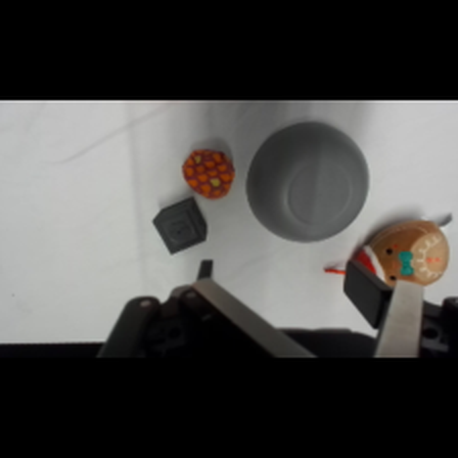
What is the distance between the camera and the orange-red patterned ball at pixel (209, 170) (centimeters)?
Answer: 32.0 centimeters.
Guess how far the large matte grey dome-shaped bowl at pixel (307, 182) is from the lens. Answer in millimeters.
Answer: 313 millimeters.
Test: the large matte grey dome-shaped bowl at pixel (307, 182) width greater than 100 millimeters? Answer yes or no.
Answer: Yes.
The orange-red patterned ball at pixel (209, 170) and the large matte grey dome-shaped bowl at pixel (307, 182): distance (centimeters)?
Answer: 12.6 centimeters.
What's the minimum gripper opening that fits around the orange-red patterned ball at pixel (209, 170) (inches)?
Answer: 2.5 inches.
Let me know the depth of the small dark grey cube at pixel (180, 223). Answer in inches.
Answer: 13.4 inches.
